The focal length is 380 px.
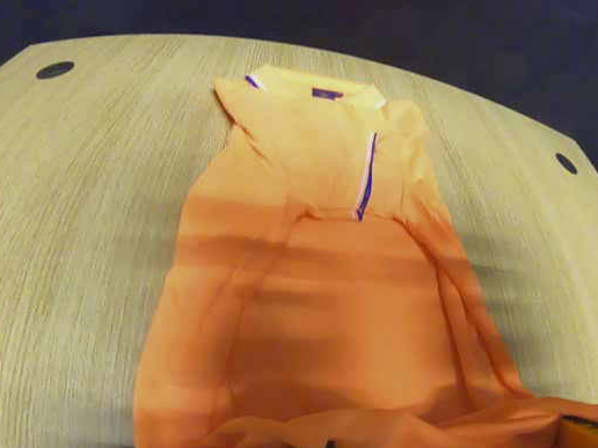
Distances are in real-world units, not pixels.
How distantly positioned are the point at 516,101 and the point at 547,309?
0.521 m

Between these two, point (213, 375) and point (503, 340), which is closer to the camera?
point (213, 375)

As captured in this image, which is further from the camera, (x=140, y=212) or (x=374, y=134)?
(x=374, y=134)

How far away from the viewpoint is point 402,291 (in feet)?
0.906

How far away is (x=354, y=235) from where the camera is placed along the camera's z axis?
1.001 ft

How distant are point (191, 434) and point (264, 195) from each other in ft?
0.693

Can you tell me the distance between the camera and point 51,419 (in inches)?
6.23

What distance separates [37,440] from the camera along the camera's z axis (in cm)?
14.6

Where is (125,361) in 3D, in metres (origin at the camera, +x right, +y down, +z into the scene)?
(-0.110, 0.091, 0.197)

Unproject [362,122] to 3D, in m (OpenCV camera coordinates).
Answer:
(0.071, -0.138, 0.416)

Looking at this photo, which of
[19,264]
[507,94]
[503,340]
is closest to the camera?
[19,264]

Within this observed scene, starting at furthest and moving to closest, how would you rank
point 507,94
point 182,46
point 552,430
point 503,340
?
point 507,94, point 182,46, point 503,340, point 552,430

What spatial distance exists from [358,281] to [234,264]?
0.307 ft

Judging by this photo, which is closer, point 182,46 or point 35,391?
point 35,391

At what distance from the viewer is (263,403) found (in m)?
0.196

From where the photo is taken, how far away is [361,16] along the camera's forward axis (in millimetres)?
493

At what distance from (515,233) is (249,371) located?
0.327 meters

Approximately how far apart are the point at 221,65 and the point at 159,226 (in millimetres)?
330

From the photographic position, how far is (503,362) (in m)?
0.236

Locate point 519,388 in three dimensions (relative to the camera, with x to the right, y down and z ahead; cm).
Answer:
(17.2, 13.6, 22.2)

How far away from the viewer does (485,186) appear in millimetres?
408

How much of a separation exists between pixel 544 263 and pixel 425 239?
0.541 feet

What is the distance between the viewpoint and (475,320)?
26.2cm
